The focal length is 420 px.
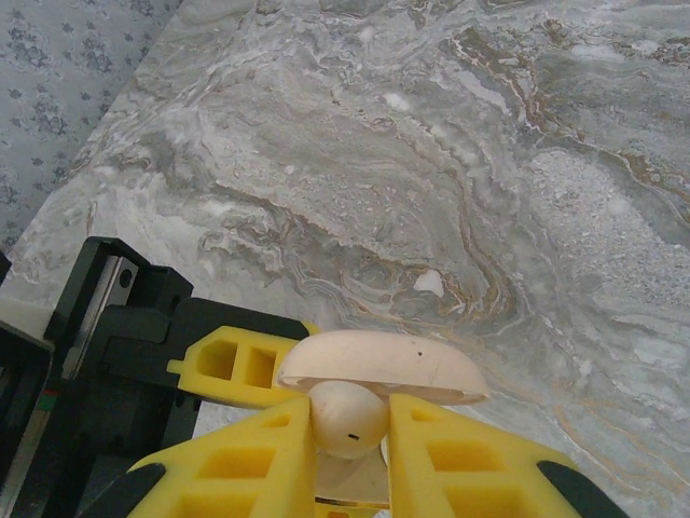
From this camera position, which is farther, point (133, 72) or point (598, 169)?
point (133, 72)

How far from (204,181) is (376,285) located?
0.234m

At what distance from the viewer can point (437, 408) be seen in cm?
8.3

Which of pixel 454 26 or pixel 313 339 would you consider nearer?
pixel 313 339

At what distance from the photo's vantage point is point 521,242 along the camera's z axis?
0.278m

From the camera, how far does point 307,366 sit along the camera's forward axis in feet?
0.322

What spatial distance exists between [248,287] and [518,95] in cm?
26.6

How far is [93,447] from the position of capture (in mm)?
113

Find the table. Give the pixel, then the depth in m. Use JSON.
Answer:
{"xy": [431, 162], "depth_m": 0.334}

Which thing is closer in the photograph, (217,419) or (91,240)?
(91,240)

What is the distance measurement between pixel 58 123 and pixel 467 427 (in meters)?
0.701

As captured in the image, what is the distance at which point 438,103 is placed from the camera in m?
0.358

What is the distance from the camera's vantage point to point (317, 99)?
1.379 feet

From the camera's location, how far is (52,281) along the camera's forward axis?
462mm

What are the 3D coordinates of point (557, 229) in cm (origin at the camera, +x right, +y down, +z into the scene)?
(13.8, -2.0, 27.3)

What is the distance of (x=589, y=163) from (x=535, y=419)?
0.173 m

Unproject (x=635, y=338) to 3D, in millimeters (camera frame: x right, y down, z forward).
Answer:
(160, 44, 231)

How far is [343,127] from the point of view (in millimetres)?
389
